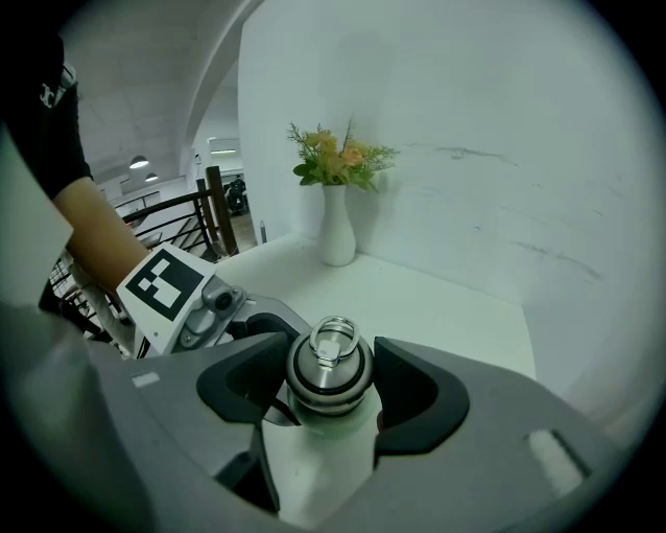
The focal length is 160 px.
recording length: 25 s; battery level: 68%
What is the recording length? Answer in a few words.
25 seconds
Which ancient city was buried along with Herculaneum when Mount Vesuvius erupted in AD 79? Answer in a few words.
Pompeii
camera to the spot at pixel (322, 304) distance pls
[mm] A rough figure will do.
~302 mm
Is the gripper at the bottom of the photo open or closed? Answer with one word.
Open
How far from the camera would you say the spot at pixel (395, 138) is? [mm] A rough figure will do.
~274 mm
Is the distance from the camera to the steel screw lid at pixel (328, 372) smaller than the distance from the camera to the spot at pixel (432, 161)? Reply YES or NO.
YES
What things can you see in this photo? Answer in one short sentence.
There is a vase of flowers on a white table, a round metal object with rings on top, gripper jaws, a black-and-white marker, a person's arm and a railing.
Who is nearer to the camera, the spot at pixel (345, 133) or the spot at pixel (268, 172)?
the spot at pixel (345, 133)
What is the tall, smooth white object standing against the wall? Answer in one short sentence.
It is a vase holding yellow and peach flowers with green leaves.
